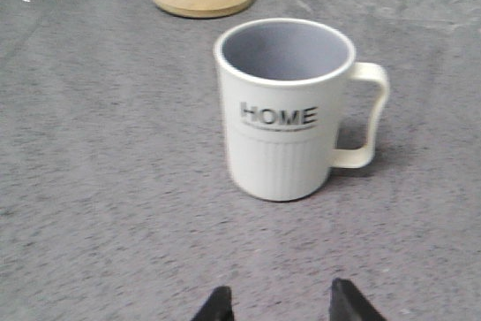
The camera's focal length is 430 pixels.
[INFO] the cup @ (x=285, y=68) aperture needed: 104 mm
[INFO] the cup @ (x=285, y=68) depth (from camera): 308 mm
